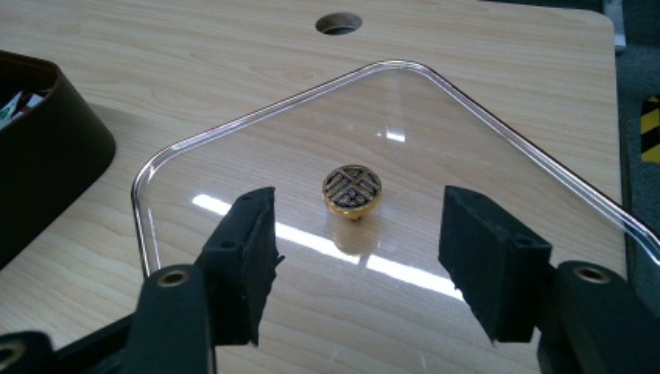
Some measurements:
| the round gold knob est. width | 32 mm |
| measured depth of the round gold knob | 186 mm |
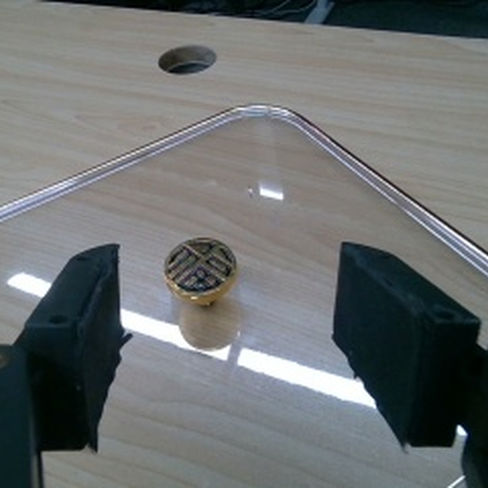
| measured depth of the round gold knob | 196 mm |
